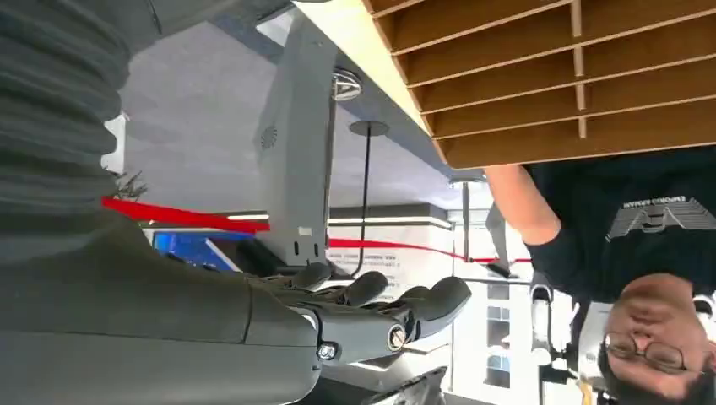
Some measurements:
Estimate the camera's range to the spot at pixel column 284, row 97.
Somewhere near 1.41 m.
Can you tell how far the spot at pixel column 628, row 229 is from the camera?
Maybe 0.72 m.
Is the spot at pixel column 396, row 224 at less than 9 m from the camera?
yes
